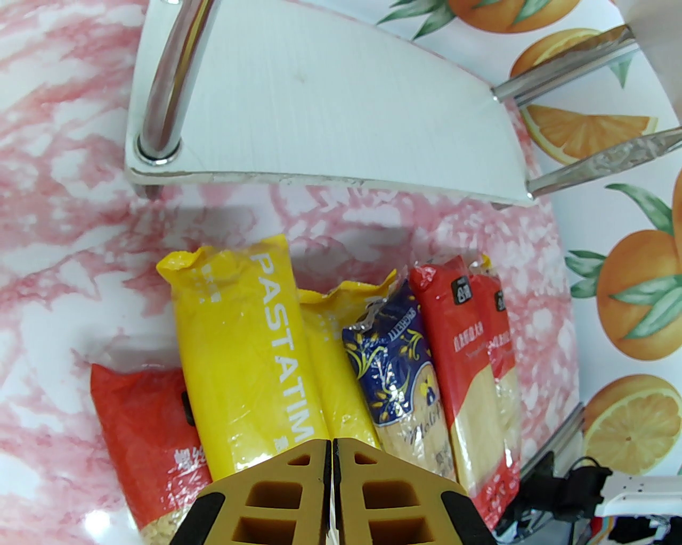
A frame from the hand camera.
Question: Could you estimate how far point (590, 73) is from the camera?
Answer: 521 mm.

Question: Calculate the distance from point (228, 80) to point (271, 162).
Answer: 71 mm.

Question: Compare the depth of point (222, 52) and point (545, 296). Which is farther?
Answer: Point (545, 296).

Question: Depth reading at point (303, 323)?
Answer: 233 mm.

